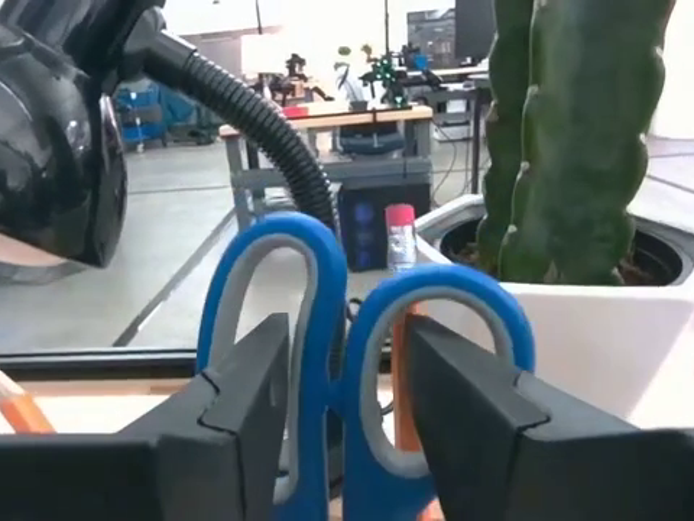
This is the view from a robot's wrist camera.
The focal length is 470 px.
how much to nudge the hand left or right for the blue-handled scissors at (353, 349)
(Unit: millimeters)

left 1 mm

